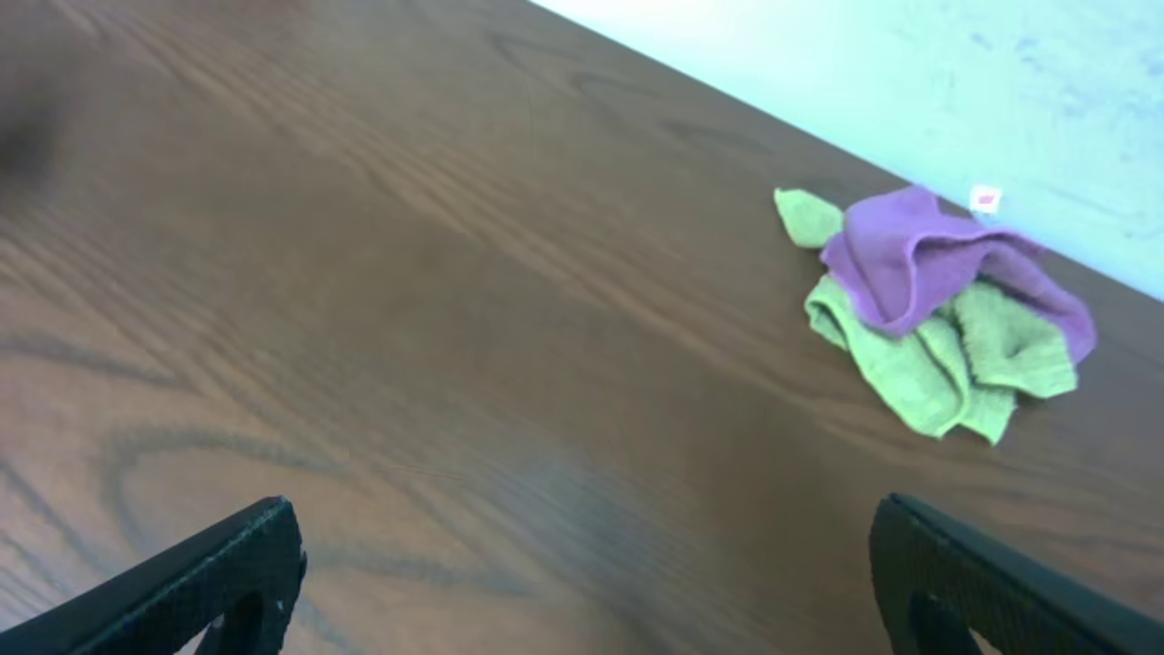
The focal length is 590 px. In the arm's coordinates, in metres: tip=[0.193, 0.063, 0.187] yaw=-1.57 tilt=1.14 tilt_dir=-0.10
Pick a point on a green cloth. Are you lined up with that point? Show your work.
Green cloth: pixel (984, 352)
Spot straight below the gripper: below the picture
Gap right in the picture ≈ 0.319 m
Gap up in the picture ≈ 0.210 m
Picture right, in the arm's axes = (cos(yaw), sin(yaw)) = (cos(-1.57), sin(-1.57)) = (0.001, -1.000)
Picture up, in the arm's axes = (-sin(yaw), cos(yaw)) = (1.000, 0.001)
Move = gap right × picture right + gap up × picture up = 0.319 × (0.001, -1.000) + 0.210 × (1.000, 0.001) = (0.210, -0.319) m
New position = tip + move = (0.193, 0.063) + (0.210, -0.319) = (0.403, -0.256) m
Length of the move = √(0.210² + (-0.319)²) = 0.382 m
Lined up (within 0.02 m)? 0.382 ≥ 0.02, so no
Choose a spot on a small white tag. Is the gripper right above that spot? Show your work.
Small white tag: pixel (984, 193)
Spot straight below the gripper: below the picture
Gap right in the picture ≈ 0.310 m
Gap up in the picture ≈ 0.299 m
Picture right, in the arm's axes = (cos(yaw), sin(yaw)) = (cos(-1.57), sin(-1.57)) = (0.001, -1.000)
Picture up, in the arm's axes = (-sin(yaw), cos(yaw)) = (1.000, 0.001)
Move = gap right × picture right + gap up × picture up = 0.310 × (0.001, -1.000) + 0.299 × (1.000, 0.001) = (0.299, -0.310) m
New position = tip + move = (0.193, 0.063) + (0.299, -0.310) = (0.492, -0.247) m
Length of the move = √(0.299² + (-0.310)²) = 0.431 m
Lined up (within 0.02 m)? 0.431 ≥ 0.02, so no
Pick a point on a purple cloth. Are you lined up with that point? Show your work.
Purple cloth: pixel (906, 255)
Spot straight below the gripper: below the picture
Gap right in the picture ≈ 0.244 m
Gap up in the picture ≈ 0.246 m
Picture right, in the arm's axes = (cos(yaw), sin(yaw)) = (cos(-1.57), sin(-1.57)) = (0.001, -1.000)
Picture up, in the arm's axes = (-sin(yaw), cos(yaw)) = (1.000, 0.001)
Move = gap right × picture right + gap up × picture up = 0.244 × (0.001, -1.000) + 0.246 × (1.000, 0.001) = (0.246, -0.244) m
New position = tip + move = (0.193, 0.063) + (0.246, -0.244) = (0.439, -0.181) m
Length of the move = √(0.246² + (-0.244)²) = 0.346 m
Lined up (within 0.02 m)? 0.346 ≥ 0.02, so no
